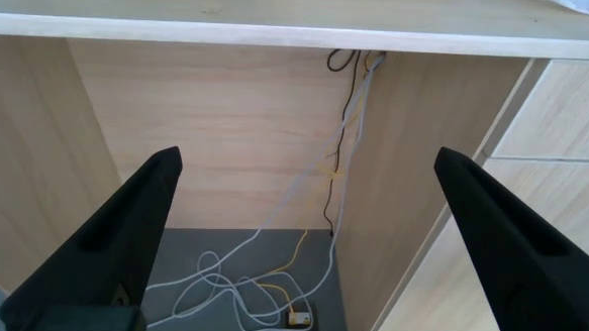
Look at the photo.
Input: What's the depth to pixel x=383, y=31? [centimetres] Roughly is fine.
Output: 30 cm
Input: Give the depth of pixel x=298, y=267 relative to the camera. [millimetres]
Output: 1138 mm
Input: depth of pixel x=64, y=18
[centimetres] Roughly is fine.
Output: 28 cm
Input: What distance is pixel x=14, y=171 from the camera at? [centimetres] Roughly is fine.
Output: 61 cm
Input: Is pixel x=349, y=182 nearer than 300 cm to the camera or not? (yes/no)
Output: Yes
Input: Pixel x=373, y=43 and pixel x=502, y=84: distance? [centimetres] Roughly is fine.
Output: 20 cm
